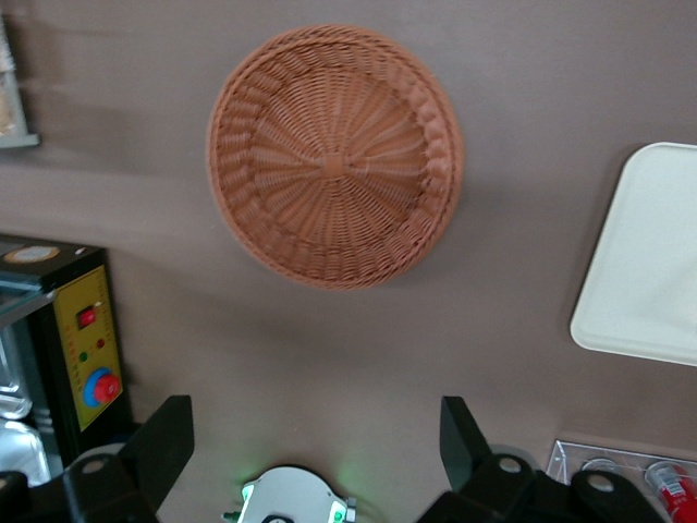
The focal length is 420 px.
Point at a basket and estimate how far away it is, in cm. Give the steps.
Pixel: (334, 154)
Opposite edges: (323, 286), (346, 26)
Size in the image = √((346 - 323)² + (286 - 26)²) = 261 px
True size ≈ 28.9 cm
Depth = focal length · true size / size in the image = 420 · 28.9 / 261 = 46.5 cm
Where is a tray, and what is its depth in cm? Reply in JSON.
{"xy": [647, 268], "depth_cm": 51.2}
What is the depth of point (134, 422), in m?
0.740
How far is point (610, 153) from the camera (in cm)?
47.2
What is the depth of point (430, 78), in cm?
42.5
